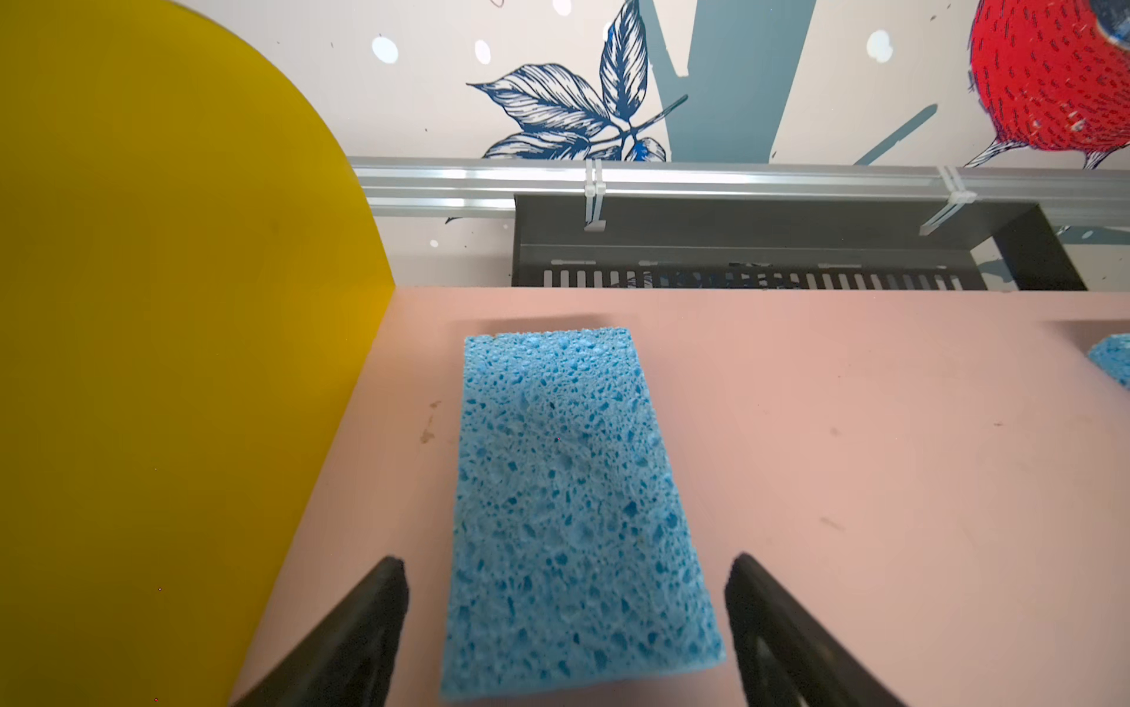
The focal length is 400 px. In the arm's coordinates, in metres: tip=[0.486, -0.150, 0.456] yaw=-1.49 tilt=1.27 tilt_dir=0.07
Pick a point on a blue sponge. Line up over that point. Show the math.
Blue sponge: pixel (578, 602)
Spot straight below the gripper: (557, 605)
Offset right in the image ≈ 0.006 m
Offset up in the image ≈ 0.002 m
Image right, in the arm's axes = (cos(yaw), sin(yaw)) = (cos(-1.49), sin(-1.49)) = (0.081, -0.997)
Image up, in the arm's axes = (-sin(yaw), cos(yaw)) = (0.997, 0.081)
Move = offset right × image right + offset up × image up = 0.006 × (0.081, -0.997) + 0.002 × (0.997, 0.081) = (0.002, -0.006) m
Goal = tip + move = (0.486, -0.150) + (0.002, -0.006) = (0.488, -0.156) m
Length of the move = √(0.002² + (-0.006)²) = 0.006 m
Lined up before moving (within 0.02 m)? 0.006 < 0.02, so yes
